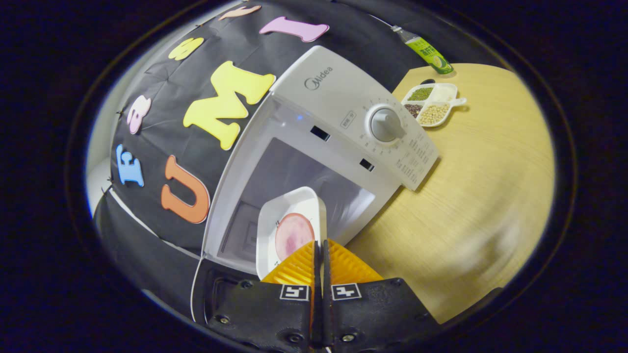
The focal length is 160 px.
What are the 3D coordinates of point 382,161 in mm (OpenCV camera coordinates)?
(76, -25, 170)

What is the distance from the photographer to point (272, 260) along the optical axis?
0.19 meters

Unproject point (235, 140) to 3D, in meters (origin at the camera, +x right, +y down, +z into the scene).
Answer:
(-0.320, -0.177, 0.533)

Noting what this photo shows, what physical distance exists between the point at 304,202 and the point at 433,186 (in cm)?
19.1

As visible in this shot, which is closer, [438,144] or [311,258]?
[311,258]

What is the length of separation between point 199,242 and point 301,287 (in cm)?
101.5

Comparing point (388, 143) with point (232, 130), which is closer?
point (388, 143)

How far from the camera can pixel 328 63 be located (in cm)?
10.9

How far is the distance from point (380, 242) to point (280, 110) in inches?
9.99

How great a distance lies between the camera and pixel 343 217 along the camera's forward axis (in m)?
0.26

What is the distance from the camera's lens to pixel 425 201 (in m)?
0.19

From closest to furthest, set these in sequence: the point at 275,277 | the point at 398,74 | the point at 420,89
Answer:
1. the point at 275,277
2. the point at 420,89
3. the point at 398,74

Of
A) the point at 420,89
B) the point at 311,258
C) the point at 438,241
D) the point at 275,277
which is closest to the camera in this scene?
the point at 275,277

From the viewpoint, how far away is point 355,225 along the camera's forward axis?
249 mm

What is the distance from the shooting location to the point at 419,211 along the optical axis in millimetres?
190

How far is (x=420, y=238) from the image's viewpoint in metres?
0.17

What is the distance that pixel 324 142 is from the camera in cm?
17.7

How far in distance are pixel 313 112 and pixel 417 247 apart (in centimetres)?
22.5

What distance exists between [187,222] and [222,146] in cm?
56.0

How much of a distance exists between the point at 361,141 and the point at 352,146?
0.104 feet

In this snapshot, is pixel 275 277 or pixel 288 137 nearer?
pixel 275 277

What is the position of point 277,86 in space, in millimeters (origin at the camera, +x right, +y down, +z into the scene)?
(-36, -96, 114)

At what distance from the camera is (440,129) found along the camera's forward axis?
0.687 ft
